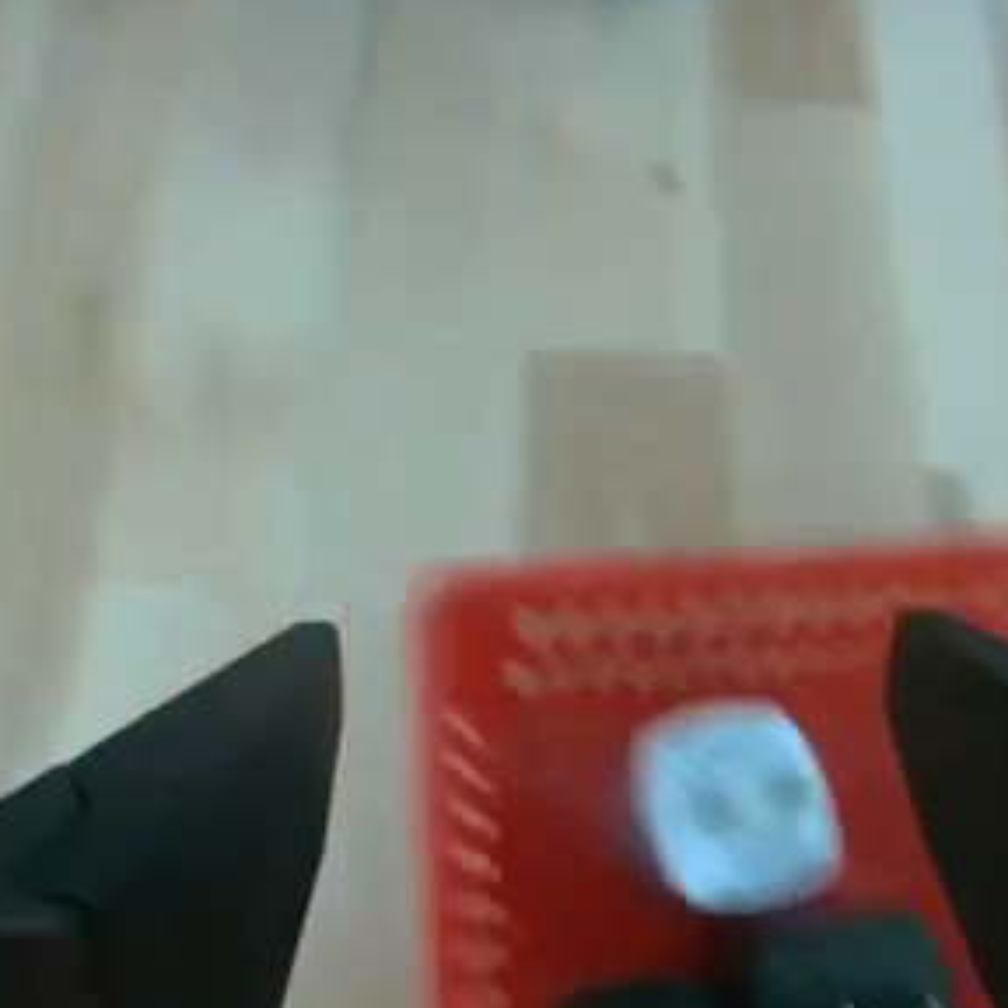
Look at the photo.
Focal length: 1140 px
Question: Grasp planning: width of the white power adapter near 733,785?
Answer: 3.2 centimeters

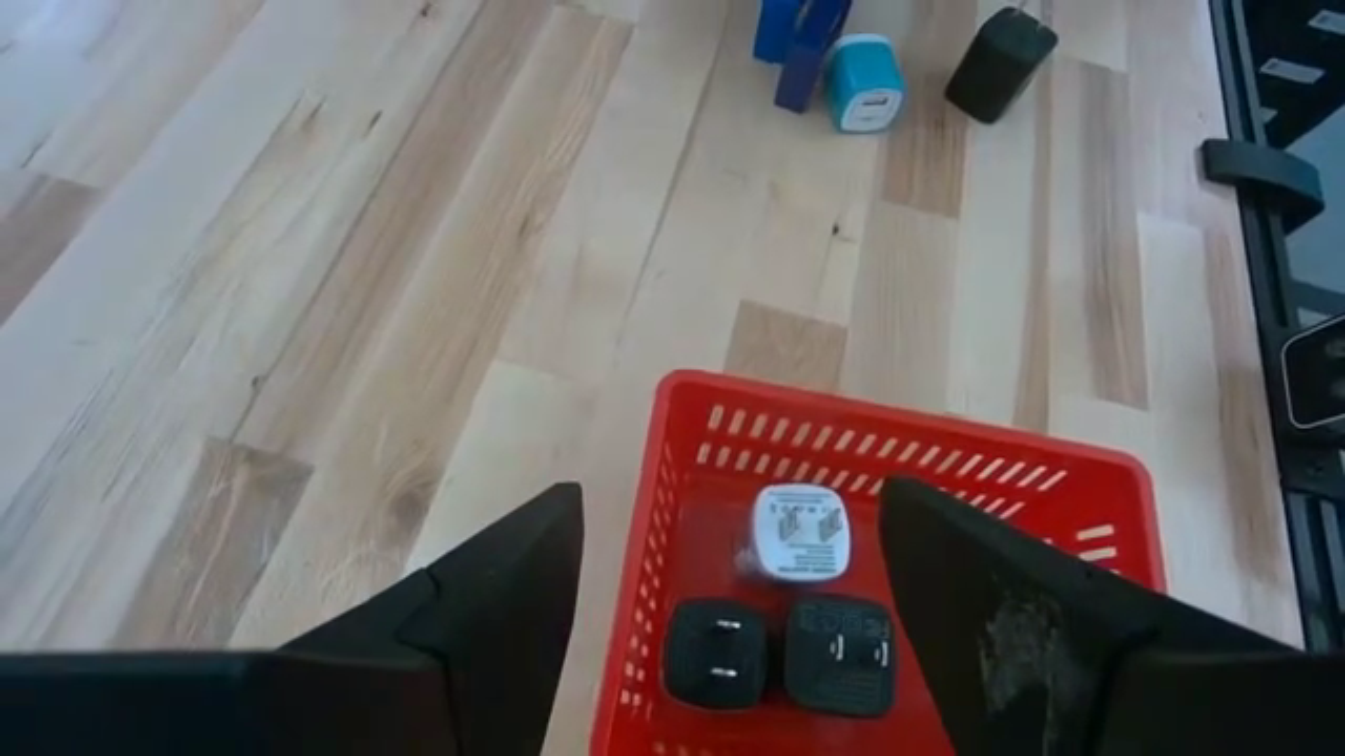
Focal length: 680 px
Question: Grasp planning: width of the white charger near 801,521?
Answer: 3.1 centimeters

